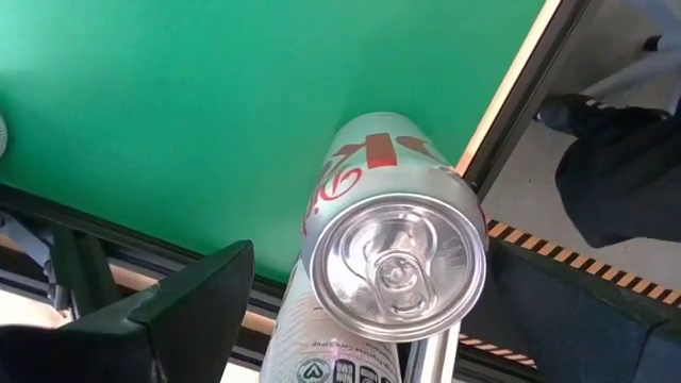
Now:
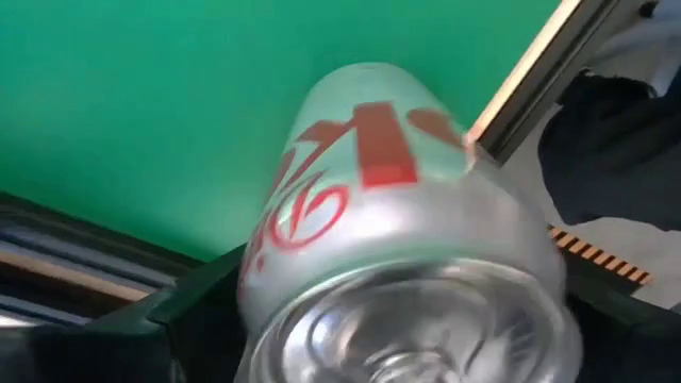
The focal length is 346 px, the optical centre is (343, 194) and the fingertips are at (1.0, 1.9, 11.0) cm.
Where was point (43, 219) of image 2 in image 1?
[147, 244]
